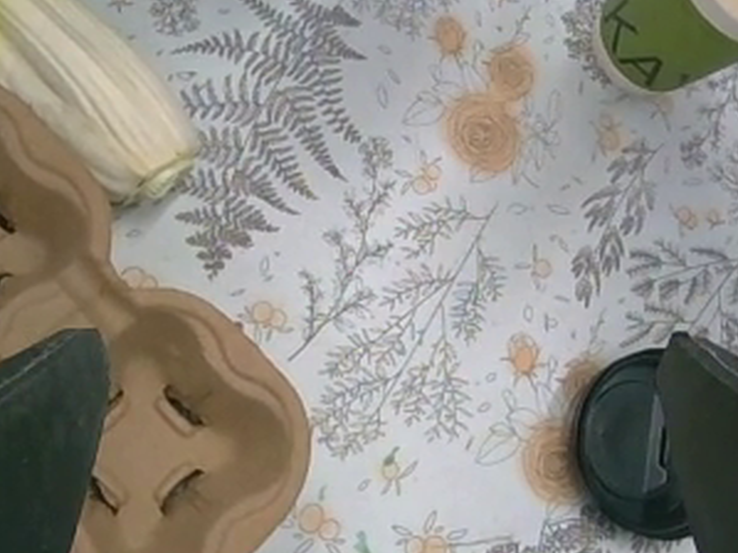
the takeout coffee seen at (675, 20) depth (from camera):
46.6 cm
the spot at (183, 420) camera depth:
39.4 cm
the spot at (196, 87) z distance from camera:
45.9 cm
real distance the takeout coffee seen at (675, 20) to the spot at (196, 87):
23.5 cm
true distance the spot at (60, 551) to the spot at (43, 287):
23.4 cm
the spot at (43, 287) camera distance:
35.2 cm
